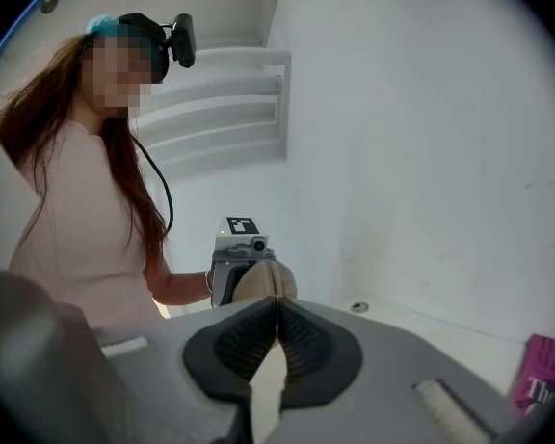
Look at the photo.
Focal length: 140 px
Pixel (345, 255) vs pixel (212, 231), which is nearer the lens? Pixel (345, 255)
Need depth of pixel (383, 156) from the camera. 357 millimetres
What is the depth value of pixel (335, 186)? 601 millimetres
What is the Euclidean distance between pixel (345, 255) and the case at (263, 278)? 593 millimetres
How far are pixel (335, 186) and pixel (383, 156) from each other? 254 millimetres
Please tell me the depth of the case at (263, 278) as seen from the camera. 132 millimetres
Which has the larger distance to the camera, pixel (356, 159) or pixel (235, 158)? Pixel (235, 158)
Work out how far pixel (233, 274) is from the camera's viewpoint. 195 millimetres
